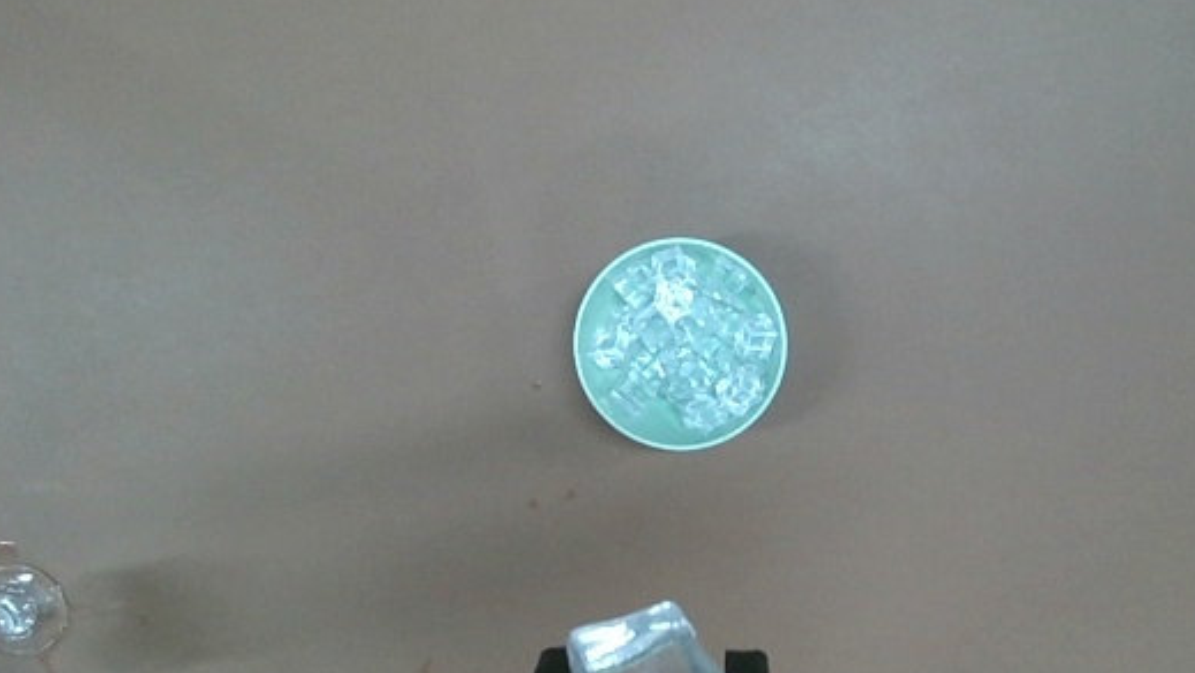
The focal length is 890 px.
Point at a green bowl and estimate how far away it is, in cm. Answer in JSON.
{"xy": [657, 427], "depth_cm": 58.4}
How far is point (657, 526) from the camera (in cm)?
63.4
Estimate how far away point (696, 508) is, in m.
0.631
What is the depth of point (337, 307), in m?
0.616
